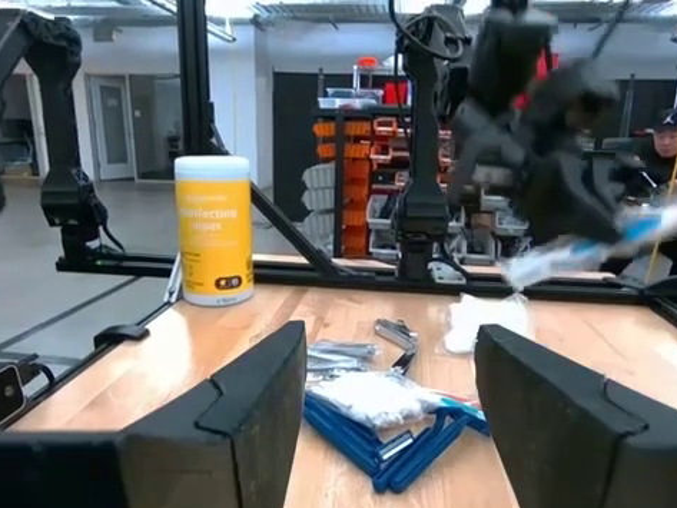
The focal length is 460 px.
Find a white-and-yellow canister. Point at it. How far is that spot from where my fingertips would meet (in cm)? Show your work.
Where the fingertips would meet: pixel (388, 338), depth ~ 10.9 cm
White-and-yellow canister: pixel (213, 229), depth ~ 66.1 cm
Forward = object depth - fingertip depth = 66.1 - 10.9 = 55.2 cm
Right of the fingertips ~ -19.6 cm
Down from the fingertips ~ -6.1 cm
Distance = sqrt(forward**2 + right**2 + down**2) = sqrt(55.2**2 + (-19.6)**2 + (-6.1)**2) = 58.9 cm
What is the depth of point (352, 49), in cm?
527.0
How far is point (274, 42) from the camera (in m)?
5.35
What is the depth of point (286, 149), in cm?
468.0
